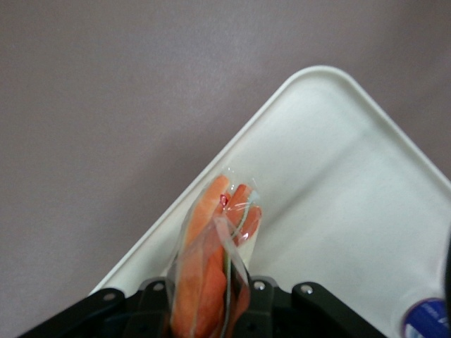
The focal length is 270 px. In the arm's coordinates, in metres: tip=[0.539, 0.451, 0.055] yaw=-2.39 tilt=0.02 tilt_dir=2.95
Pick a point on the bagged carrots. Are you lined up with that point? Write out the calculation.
Bagged carrots: pixel (215, 264)
Going straight down, the gripper lands at: (211, 262)
Gap right in the picture ~ 0.004 m
Gap up in the picture ~ 0.018 m
Picture right, in the arm's axes = (cos(yaw), sin(yaw)) = (cos(-2.39), sin(-2.39)) = (-0.731, -0.683)
Picture up, in the arm's axes = (-sin(yaw), cos(yaw)) = (0.683, -0.731)
Move = gap right * picture right + gap up * picture up = 0.004 * (-0.731, -0.683) + 0.018 * (0.683, -0.731) = (0.009, -0.016) m
Goal = tip + move = (0.539, 0.451) + (0.009, -0.016) = (0.548, 0.435) m
Distance to move = sqrt(0.009**2 + (-0.016)**2) = 0.018 m
Lined up (within 0.02 m)? 0.018 < 0.02, so yes
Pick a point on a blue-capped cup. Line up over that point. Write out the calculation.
Blue-capped cup: pixel (426, 316)
Going straight down, the gripper lands at: (211, 262)
Gap right in the picture ~ 0.166 m
Gap up in the picture ~ -0.076 m
Picture right, in the arm's axes = (cos(yaw), sin(yaw)) = (cos(-2.39), sin(-2.39)) = (-0.731, -0.683)
Picture up, in the arm's axes = (-sin(yaw), cos(yaw)) = (0.683, -0.731)
Move = gap right * picture right + gap up * picture up = 0.166 * (-0.731, -0.683) + (-0.076) * (0.683, -0.731) = (-0.173, -0.058) m
Goal = tip + move = (0.539, 0.451) + (-0.173, -0.058) = (0.366, 0.393) m
Distance to move = sqrt((-0.173)**2 + (-0.058)**2) = 0.182 m
Lined up to begin with (within 0.02 m)? 0.182 >= 0.02, so no
